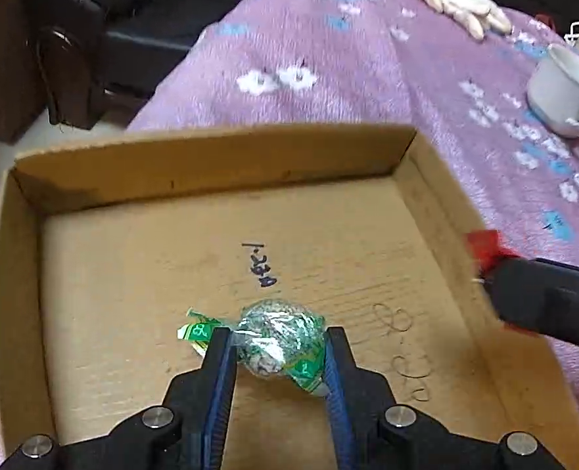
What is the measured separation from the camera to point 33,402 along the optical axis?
0.111 meters

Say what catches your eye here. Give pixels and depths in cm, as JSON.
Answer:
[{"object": "green-and-silver wrapped candy", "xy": [278, 341], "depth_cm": 11.1}, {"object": "shallow cardboard box", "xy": [209, 170], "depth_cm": 18.3}]

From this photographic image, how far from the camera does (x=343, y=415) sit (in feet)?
0.273

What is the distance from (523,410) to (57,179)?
23.8cm

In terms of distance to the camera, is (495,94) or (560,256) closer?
(560,256)

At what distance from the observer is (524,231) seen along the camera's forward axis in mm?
238

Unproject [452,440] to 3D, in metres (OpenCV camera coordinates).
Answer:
(0.033, 0.041, 0.069)

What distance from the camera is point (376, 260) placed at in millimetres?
198

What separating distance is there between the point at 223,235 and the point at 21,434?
12.1cm

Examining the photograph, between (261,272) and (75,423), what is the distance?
0.102 m

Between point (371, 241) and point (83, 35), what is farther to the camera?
point (83, 35)

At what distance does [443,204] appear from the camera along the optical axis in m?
0.202

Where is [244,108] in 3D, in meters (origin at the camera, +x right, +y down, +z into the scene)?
(-0.027, -0.076, 0.234)

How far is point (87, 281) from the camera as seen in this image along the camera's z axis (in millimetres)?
155

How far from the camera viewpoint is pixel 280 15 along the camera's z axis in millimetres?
314

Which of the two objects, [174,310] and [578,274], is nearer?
[578,274]

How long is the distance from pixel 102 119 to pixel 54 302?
1.201 metres

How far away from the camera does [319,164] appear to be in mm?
203
